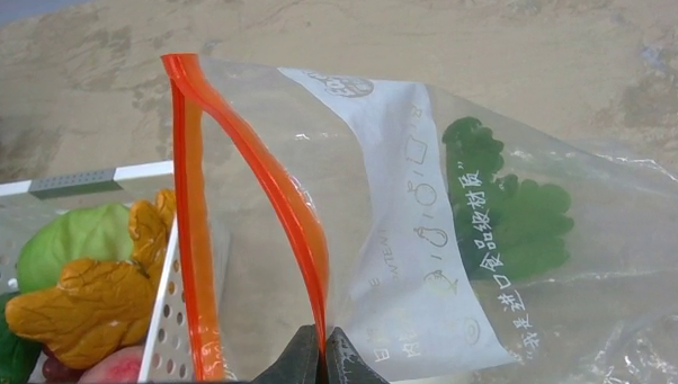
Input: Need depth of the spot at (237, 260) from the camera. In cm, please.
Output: Depth: 38.0 centimetres.
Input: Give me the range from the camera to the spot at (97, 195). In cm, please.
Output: Around 36.1 centimetres.
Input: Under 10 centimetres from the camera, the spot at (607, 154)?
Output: no
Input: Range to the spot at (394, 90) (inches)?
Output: Maybe 7.2 inches.
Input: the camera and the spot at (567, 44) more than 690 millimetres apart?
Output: no
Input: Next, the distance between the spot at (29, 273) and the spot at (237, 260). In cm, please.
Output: Roughly 14.0 centimetres in a straight line.
